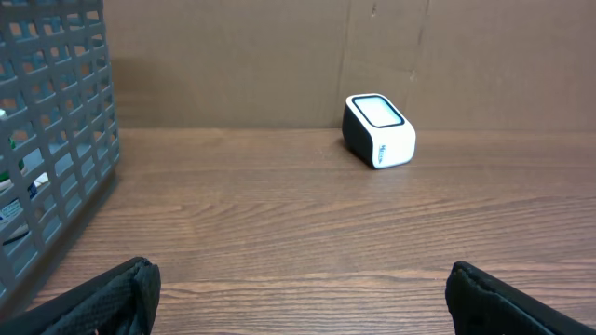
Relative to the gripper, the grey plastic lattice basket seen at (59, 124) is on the left.
